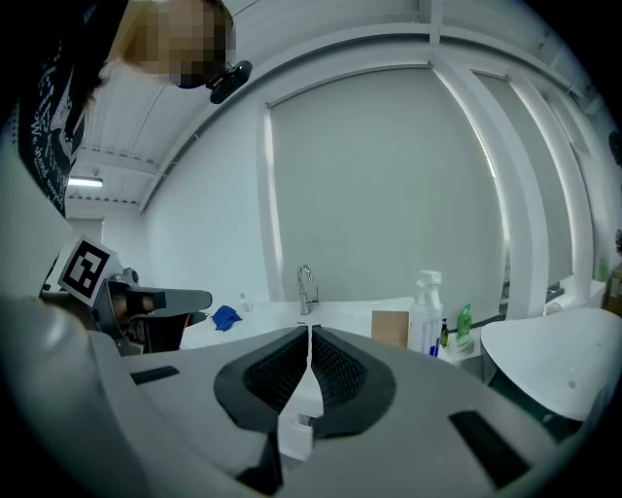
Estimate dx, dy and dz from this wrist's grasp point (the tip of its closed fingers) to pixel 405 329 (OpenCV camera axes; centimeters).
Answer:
(28.9, 16.7, 25.6)

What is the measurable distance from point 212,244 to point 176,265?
0.903m

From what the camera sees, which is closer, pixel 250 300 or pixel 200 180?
pixel 250 300

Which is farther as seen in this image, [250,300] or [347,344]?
[250,300]

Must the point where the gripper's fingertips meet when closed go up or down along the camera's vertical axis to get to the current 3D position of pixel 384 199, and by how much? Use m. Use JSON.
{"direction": "up", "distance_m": 0.371}

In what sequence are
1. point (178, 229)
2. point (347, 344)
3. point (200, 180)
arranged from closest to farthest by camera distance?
point (347, 344) → point (200, 180) → point (178, 229)

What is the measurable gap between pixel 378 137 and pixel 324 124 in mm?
406

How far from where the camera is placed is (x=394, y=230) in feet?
2.476

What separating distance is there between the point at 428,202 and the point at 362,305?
0.679 metres

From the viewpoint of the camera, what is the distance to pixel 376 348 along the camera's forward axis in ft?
0.235

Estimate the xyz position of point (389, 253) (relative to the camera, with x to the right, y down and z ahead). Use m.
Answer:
(0.445, -0.009, 0.772)

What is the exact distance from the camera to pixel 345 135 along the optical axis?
80.8cm

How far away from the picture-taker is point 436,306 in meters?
0.179

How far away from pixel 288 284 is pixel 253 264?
27.9 centimetres

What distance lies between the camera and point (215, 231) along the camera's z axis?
104.9 centimetres

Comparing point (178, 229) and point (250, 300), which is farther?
point (178, 229)

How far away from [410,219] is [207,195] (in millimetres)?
1559

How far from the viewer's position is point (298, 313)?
28.56 inches

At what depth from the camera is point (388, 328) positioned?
396 millimetres

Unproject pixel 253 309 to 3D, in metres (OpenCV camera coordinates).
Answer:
(-0.359, 0.341, 0.847)

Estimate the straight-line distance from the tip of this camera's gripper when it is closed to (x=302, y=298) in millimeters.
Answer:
620

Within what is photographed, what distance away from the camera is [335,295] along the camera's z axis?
2.928 ft

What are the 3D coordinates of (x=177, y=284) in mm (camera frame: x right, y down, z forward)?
(-1652, 365, 1422)

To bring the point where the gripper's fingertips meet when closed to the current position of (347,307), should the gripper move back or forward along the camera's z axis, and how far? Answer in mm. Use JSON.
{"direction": "forward", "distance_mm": 561}

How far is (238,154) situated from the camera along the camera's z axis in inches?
37.25

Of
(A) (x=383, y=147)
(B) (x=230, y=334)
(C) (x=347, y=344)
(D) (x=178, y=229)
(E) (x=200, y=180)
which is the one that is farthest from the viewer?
(D) (x=178, y=229)

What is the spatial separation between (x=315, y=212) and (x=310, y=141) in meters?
0.546
